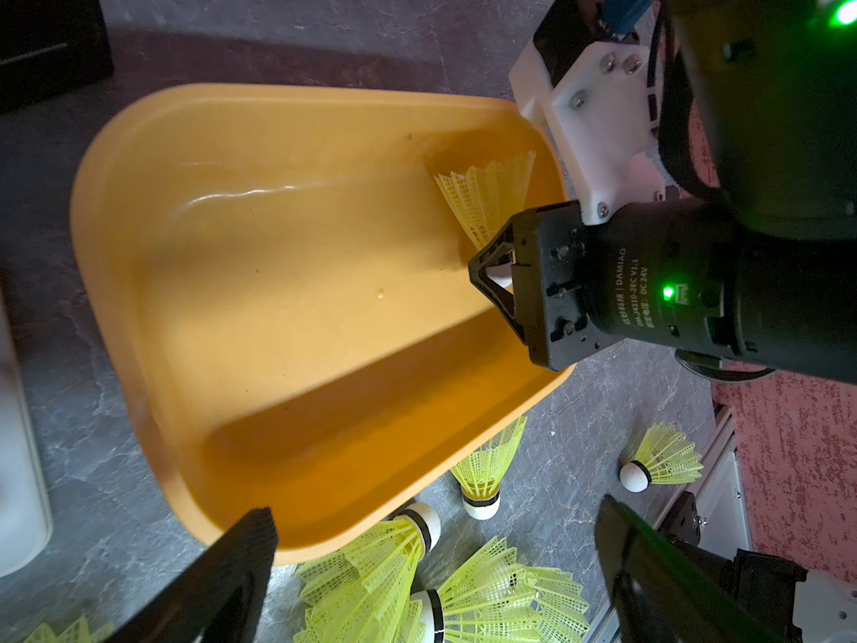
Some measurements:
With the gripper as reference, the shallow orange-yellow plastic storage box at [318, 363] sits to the left.
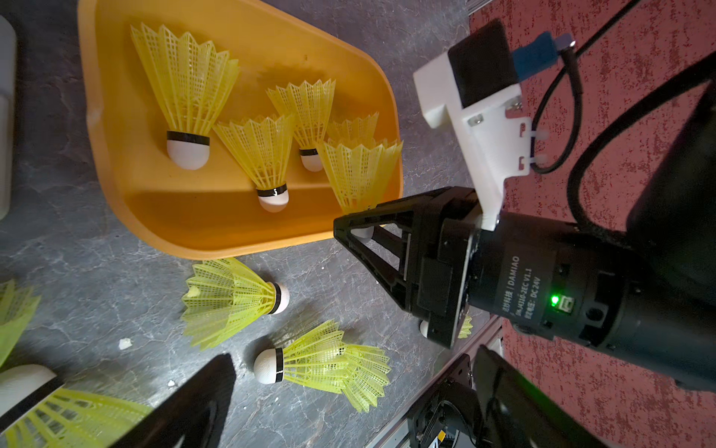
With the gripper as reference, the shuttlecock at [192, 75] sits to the left.
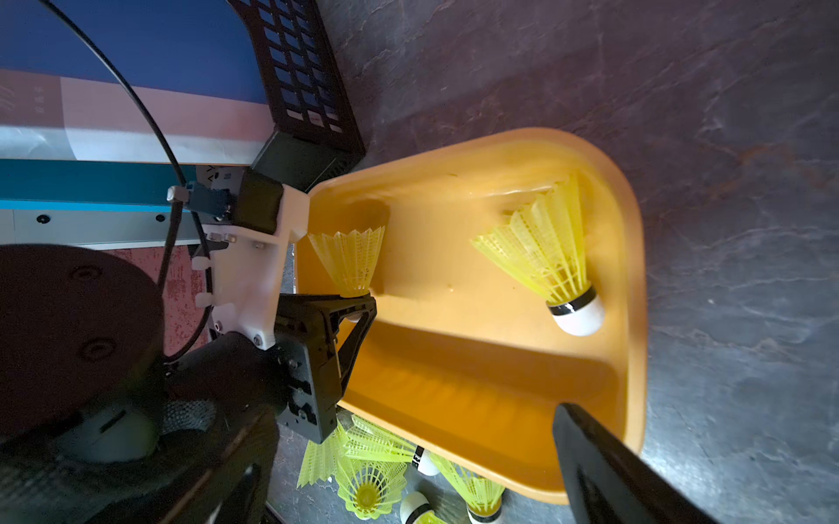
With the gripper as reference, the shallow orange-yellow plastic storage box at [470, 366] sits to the right.
